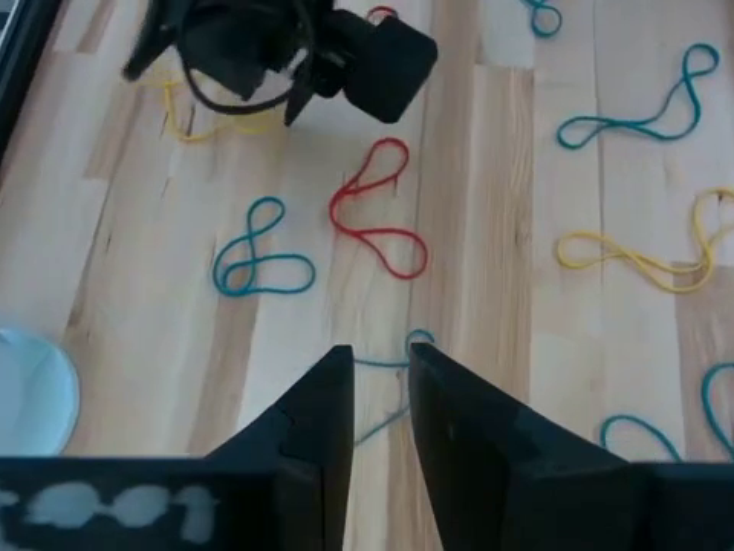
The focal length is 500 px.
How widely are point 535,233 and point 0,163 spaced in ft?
1.328

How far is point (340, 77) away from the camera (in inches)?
11.31

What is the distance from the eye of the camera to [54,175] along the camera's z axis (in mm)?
365

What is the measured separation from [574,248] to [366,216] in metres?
0.139

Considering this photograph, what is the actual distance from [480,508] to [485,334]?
0.835ft

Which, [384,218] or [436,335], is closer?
[436,335]

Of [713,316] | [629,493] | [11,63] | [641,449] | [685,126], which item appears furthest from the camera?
[11,63]

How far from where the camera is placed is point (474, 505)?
0.229ft

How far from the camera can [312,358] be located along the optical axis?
315 millimetres

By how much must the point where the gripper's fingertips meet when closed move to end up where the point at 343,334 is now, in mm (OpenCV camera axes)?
(-20, 18, 209)

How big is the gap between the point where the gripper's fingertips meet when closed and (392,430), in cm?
20.3

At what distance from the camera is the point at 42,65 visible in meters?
0.399

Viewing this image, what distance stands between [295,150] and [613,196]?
0.732 feet

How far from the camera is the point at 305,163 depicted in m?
0.359

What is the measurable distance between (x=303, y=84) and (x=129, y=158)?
0.520 ft

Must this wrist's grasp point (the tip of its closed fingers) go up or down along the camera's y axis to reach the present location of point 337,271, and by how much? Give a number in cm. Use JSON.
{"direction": "up", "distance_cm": 2.3}

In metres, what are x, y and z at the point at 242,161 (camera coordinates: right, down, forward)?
(-0.092, -0.084, 0.362)

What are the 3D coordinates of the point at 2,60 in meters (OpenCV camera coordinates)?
(-0.296, -0.174, 0.383)

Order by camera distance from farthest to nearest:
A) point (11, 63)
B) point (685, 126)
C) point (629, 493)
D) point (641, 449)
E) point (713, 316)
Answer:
point (11, 63)
point (685, 126)
point (713, 316)
point (641, 449)
point (629, 493)

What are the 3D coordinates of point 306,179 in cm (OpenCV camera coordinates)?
(-4.4, -6.9, 35.5)

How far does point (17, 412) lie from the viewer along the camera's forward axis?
0.266m

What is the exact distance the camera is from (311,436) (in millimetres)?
65

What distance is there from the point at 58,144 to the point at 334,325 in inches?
10.37

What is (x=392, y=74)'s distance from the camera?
27.2 centimetres

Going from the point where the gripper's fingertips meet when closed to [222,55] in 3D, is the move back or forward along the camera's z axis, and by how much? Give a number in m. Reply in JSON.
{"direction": "forward", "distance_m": 0.124}
